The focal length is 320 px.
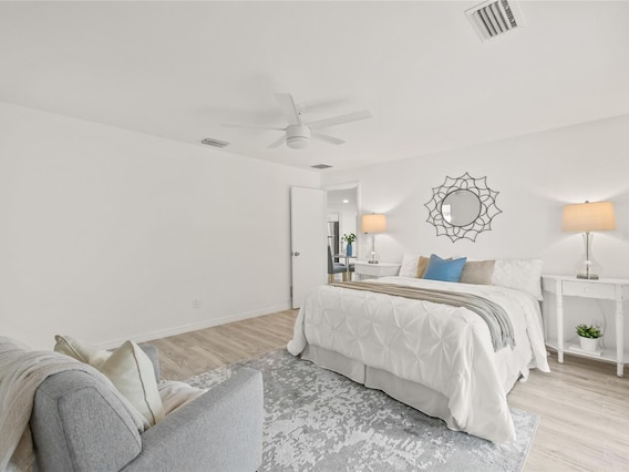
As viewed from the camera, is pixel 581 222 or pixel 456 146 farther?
pixel 456 146

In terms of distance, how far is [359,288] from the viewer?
10.2 feet

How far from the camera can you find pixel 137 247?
368 cm

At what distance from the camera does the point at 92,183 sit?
3335 mm

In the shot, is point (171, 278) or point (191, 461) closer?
point (191, 461)

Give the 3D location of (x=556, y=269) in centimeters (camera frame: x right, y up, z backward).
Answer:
(268, -38, -357)

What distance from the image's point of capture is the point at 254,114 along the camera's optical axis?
310cm

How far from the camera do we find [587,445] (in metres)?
1.95

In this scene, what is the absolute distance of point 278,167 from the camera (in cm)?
520

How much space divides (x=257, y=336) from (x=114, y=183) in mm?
2439

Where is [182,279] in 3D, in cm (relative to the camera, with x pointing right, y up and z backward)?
(-172, -57, -408)

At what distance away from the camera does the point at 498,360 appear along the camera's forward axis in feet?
7.69

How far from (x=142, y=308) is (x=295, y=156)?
2.91m

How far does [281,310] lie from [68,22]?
14.2 ft

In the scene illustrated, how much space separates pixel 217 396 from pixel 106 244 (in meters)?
2.96

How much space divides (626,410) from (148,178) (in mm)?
4887

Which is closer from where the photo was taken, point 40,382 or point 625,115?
point 40,382

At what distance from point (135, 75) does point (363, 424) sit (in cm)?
302

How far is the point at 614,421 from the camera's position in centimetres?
220

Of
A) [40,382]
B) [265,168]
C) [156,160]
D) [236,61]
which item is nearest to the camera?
[40,382]

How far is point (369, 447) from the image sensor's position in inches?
75.2

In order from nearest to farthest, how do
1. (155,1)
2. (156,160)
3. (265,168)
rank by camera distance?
1. (155,1)
2. (156,160)
3. (265,168)

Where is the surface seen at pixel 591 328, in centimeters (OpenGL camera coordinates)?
(274, -91, -319)
